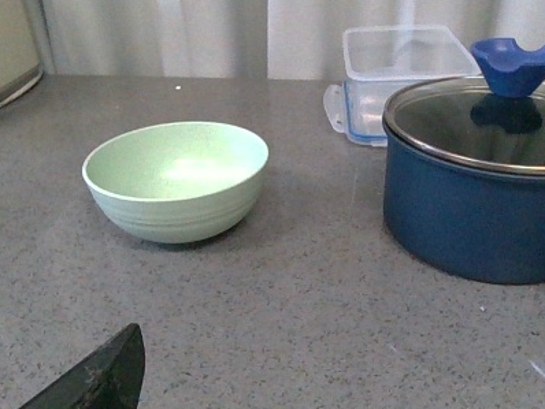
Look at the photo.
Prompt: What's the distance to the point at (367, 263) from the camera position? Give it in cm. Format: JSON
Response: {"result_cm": 37.6}

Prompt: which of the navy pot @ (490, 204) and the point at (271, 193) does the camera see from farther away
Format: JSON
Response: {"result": "point at (271, 193)"}

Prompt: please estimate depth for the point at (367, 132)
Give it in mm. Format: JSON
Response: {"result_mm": 548}

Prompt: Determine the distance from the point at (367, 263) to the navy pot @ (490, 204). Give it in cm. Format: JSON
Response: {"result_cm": 9.6}

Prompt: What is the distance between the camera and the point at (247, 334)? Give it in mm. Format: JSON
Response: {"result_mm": 321}

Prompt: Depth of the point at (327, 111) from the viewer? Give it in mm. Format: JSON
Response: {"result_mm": 618}

